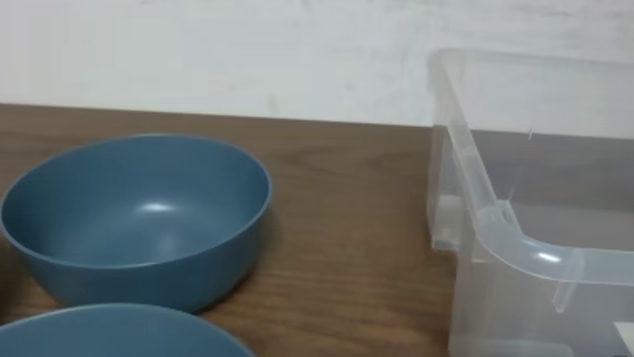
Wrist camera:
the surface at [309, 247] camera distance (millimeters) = 403
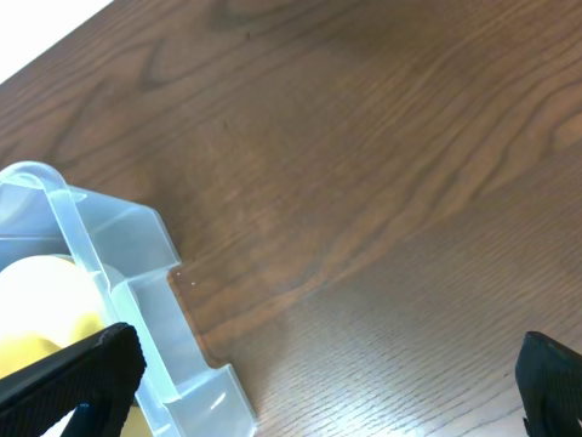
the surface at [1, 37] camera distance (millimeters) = 429
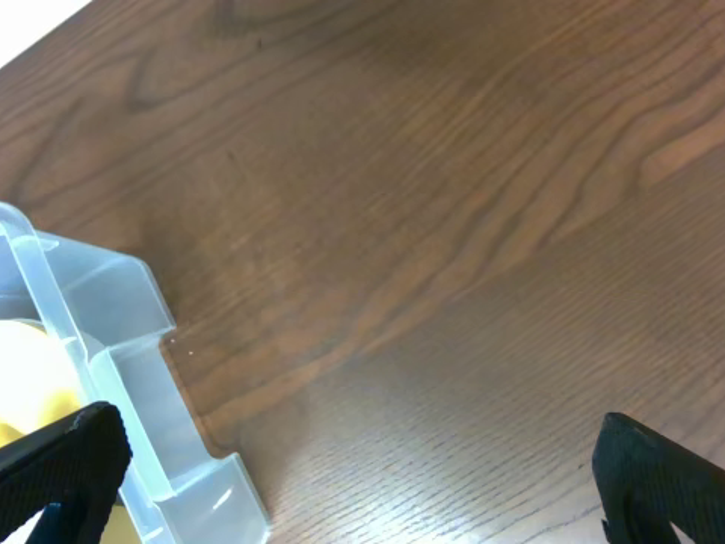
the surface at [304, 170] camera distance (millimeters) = 357
